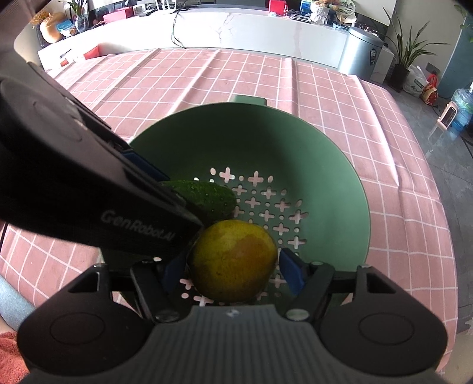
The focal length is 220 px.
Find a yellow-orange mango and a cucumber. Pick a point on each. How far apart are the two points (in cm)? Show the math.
Yellow-orange mango: at (233, 260), depth ≈ 12.3 cm
Cucumber: at (207, 196), depth ≈ 16.7 cm
Gap in the image plane ≈ 4.2 cm
Depth gap = 16.7 - 12.3 = 4.4 cm
Distance = √(gap in the image plane² + depth gap²) = √(4.2² + 4.4²) = 6.1 cm
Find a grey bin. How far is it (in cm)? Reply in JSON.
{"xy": [362, 53], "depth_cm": 98.5}
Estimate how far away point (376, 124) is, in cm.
32.2
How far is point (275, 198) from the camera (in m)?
0.23
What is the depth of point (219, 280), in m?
0.12
